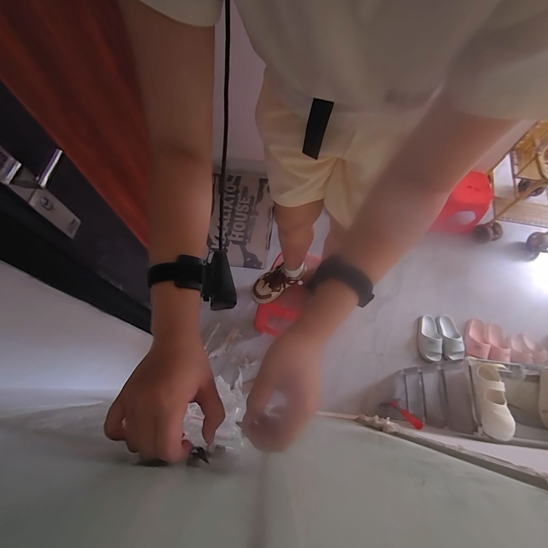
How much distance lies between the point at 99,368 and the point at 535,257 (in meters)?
2.506

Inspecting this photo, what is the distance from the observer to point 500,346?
4.950 feet

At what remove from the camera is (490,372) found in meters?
0.986

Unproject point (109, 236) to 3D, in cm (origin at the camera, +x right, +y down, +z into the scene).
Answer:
(-62.2, -14.1, 106.0)

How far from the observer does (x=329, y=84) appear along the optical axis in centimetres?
27.5

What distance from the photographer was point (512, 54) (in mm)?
184

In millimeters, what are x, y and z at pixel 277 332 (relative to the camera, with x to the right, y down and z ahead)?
(19, 318, 1526)

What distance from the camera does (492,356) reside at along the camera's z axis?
1.466 meters

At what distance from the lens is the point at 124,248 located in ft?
3.775

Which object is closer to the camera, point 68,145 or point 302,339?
point 302,339

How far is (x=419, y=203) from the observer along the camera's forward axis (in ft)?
0.984

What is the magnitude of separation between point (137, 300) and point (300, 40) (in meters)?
1.236

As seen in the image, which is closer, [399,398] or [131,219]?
[131,219]

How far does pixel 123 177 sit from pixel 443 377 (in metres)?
1.509

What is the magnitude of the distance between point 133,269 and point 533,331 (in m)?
2.113

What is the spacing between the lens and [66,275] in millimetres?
910

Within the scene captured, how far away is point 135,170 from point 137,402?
116.7 centimetres

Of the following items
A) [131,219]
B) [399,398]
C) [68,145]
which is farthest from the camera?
[399,398]

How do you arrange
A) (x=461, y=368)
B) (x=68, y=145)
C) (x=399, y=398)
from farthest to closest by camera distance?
(x=399, y=398), (x=461, y=368), (x=68, y=145)

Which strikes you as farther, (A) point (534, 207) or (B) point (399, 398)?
(A) point (534, 207)

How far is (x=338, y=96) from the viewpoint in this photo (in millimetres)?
291

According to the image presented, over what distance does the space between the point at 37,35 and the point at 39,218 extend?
1.478 feet

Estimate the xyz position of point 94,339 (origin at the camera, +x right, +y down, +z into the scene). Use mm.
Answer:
(-633, 232, 990)
